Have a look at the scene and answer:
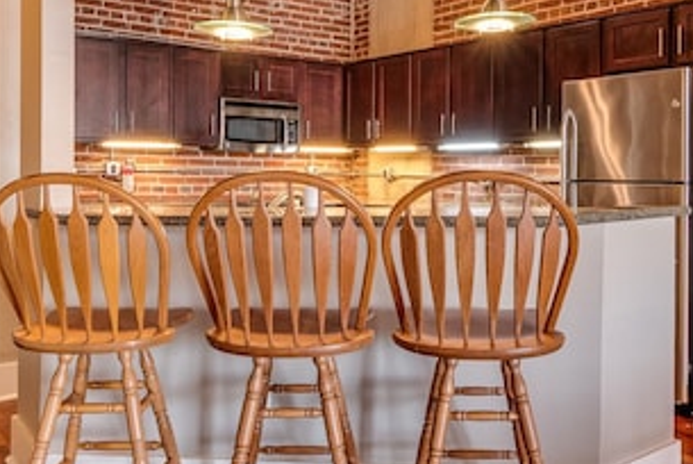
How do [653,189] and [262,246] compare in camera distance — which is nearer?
[262,246]

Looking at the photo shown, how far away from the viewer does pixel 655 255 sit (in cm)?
266

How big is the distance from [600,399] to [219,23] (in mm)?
2246

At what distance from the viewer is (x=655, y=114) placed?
353 cm

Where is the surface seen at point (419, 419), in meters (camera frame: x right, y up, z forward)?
(0.24, -0.61, 2.58)

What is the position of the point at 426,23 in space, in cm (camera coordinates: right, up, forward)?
(63, 165, 587)

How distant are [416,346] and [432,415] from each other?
22cm

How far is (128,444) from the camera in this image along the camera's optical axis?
89.6 inches

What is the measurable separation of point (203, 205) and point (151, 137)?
134 inches

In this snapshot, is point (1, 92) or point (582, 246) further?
point (1, 92)

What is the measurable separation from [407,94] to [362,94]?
1.76ft

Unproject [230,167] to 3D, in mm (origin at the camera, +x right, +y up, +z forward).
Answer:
(-873, 502, 5790)

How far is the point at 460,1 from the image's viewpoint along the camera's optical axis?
5576mm

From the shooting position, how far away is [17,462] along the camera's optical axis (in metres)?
2.96

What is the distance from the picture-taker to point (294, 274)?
6.41 ft

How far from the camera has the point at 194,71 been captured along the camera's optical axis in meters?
5.30

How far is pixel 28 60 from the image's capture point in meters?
2.95

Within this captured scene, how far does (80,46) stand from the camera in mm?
4899

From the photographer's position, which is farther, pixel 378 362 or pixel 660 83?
pixel 660 83

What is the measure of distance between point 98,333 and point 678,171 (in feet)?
8.64

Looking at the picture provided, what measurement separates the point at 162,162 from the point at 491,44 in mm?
2483

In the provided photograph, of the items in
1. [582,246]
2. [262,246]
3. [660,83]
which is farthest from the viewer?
[660,83]

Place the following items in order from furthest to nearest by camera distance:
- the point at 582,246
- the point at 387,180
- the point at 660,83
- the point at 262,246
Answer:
the point at 387,180 → the point at 660,83 → the point at 582,246 → the point at 262,246
